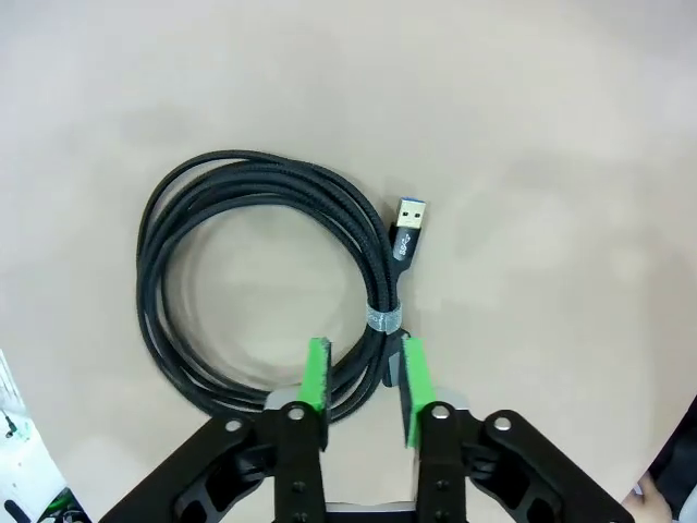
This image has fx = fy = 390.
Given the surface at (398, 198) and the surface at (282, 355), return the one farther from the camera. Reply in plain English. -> It would be the surface at (282, 355).
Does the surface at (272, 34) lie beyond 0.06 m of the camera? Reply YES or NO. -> YES
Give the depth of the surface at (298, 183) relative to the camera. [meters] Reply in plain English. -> 0.166 m or so.
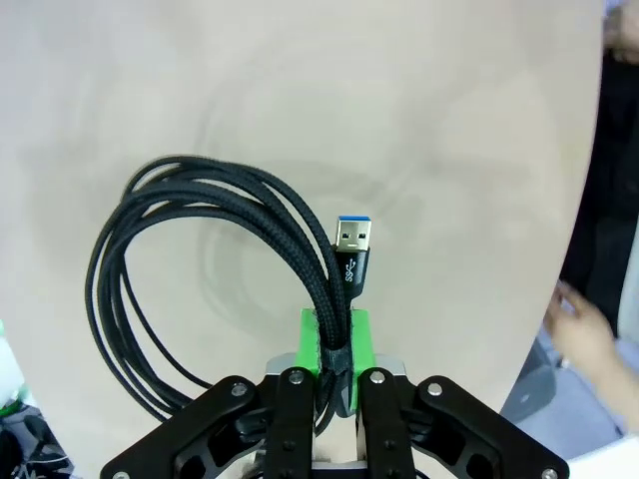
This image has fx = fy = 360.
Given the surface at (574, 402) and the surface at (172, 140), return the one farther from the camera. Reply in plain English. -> It would be the surface at (574, 402).
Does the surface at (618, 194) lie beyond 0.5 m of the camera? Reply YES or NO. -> NO
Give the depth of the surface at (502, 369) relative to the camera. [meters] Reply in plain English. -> 0.336 m or so.
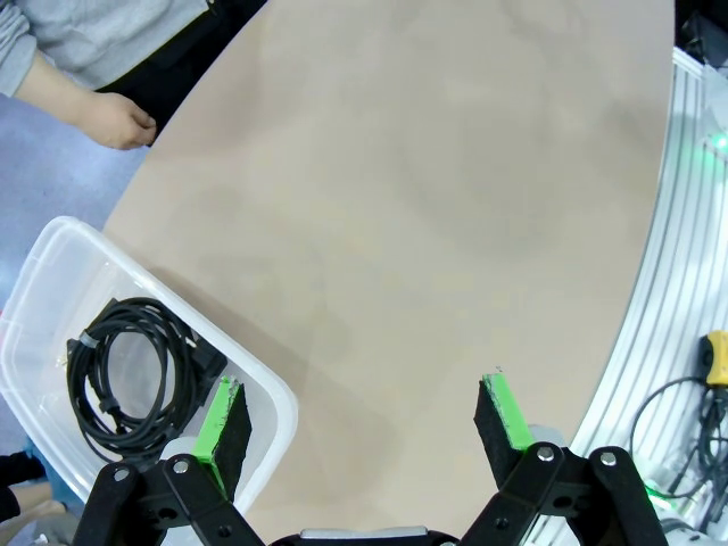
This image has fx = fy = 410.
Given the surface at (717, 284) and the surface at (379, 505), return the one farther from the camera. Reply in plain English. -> It would be the surface at (717, 284).
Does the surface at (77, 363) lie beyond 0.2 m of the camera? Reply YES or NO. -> YES
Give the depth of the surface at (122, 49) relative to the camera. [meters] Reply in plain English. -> 0.464 m or so.
